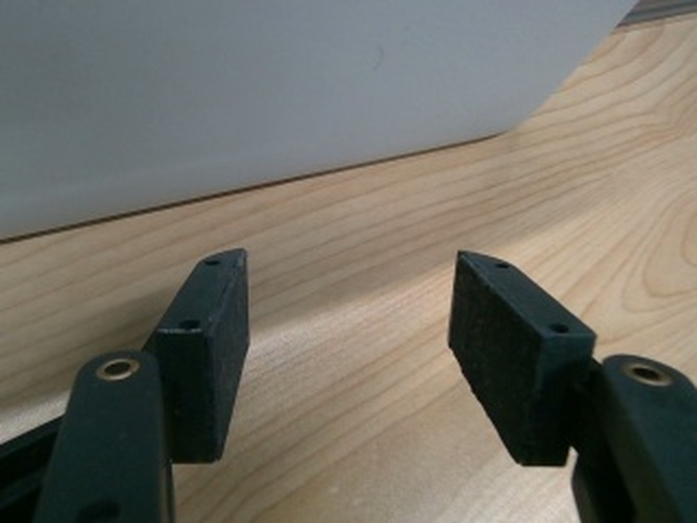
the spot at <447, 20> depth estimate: 12 cm
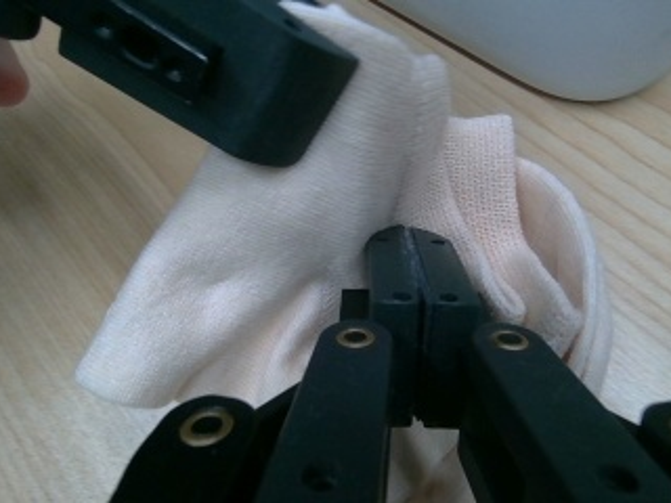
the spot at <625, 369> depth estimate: 10 cm
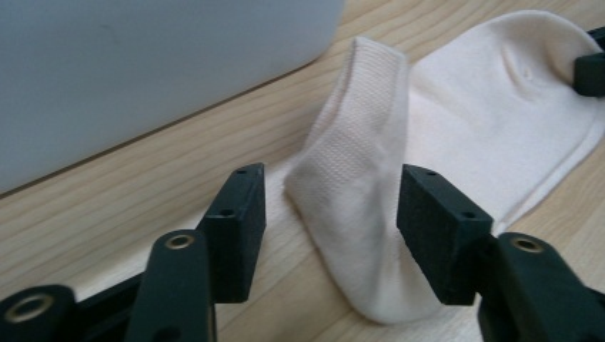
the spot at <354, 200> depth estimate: 10 cm
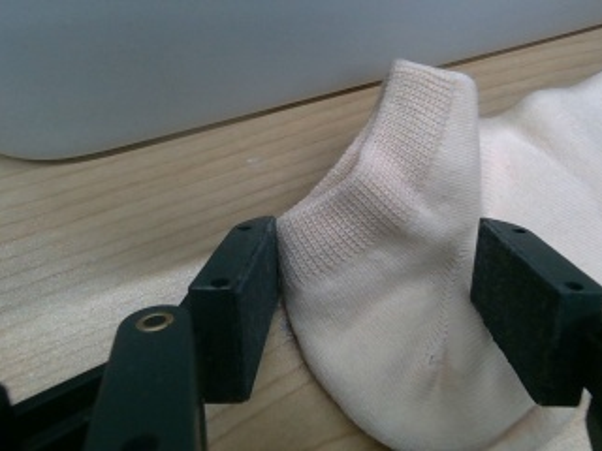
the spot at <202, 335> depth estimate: 7 cm
